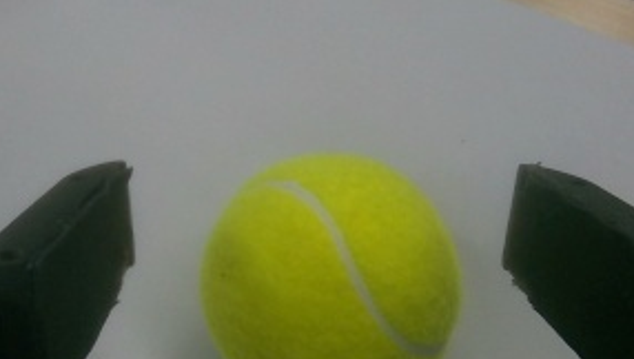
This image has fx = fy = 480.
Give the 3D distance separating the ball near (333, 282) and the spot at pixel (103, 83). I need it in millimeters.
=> The distance is about 175 millimeters.
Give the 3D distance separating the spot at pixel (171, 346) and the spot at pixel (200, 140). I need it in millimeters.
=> The distance is about 88 millimeters.
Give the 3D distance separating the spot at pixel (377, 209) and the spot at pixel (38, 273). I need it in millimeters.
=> The distance is about 70 millimeters.
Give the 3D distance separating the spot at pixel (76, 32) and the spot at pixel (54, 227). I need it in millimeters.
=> The distance is about 219 millimeters.
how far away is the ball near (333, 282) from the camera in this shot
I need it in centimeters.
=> The ball near (333, 282) sits about 10.3 centimeters away.
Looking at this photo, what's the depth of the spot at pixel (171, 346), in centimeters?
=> Looks like 15.2 centimeters.
